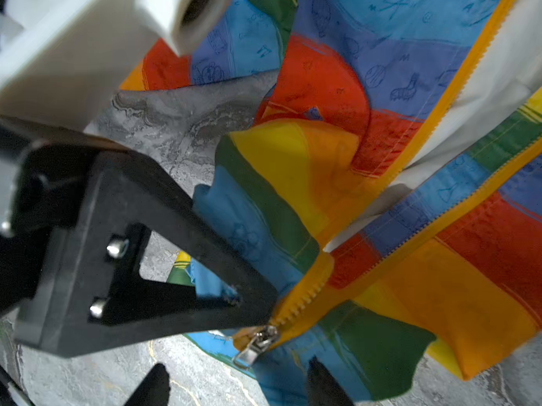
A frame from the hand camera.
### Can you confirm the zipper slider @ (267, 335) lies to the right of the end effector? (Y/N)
Y.

